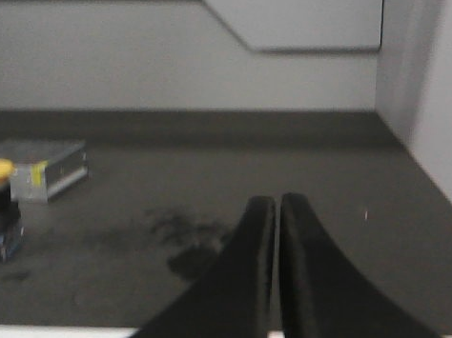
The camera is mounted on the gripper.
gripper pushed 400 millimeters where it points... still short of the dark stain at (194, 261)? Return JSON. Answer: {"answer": false}
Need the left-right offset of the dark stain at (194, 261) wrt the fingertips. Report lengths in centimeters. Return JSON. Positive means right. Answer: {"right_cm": -6.7}
